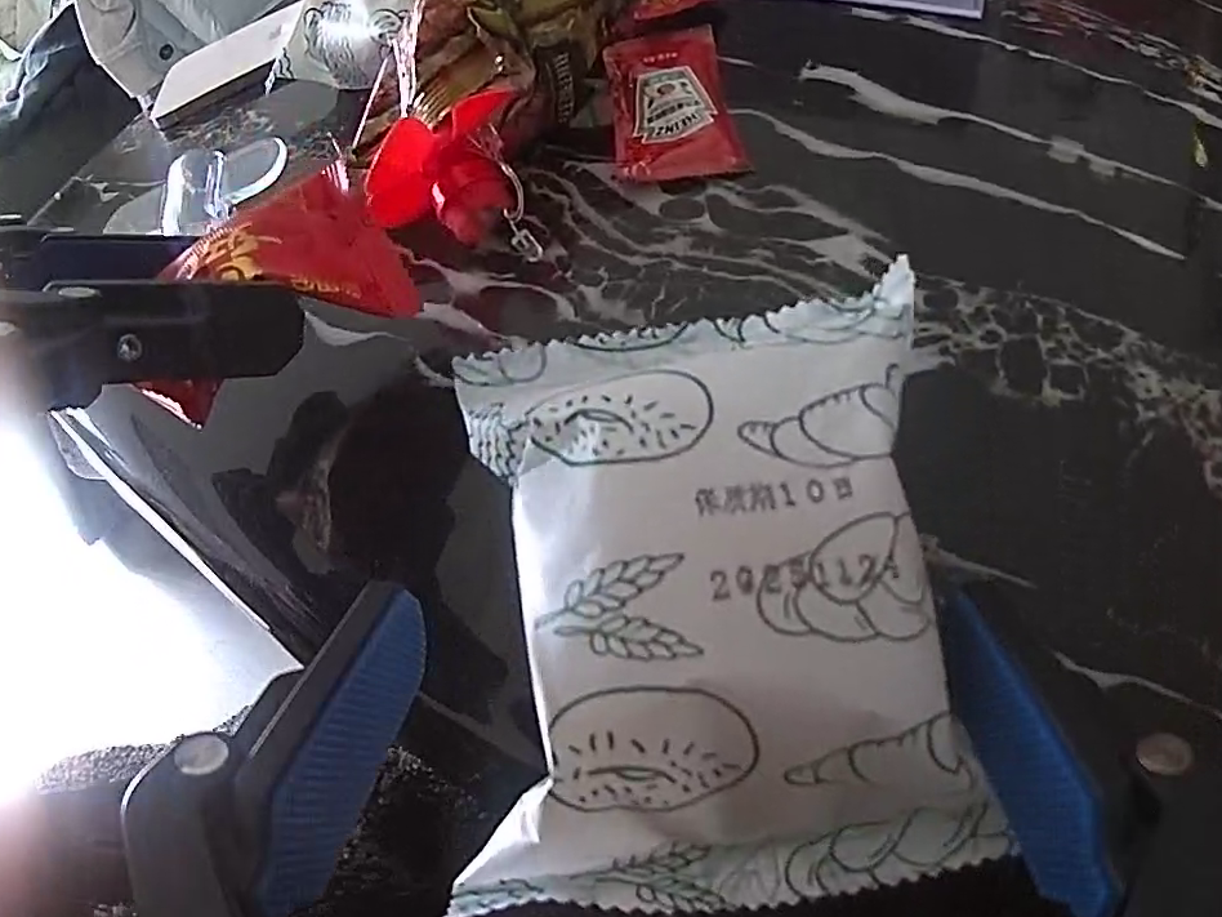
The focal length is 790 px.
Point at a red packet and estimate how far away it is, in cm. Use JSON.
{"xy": [676, 127], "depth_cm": 22.7}
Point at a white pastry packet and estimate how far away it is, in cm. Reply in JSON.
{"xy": [748, 726], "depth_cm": 9.0}
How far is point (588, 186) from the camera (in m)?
0.223
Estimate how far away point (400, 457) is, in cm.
17.5
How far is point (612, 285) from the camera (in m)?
0.198
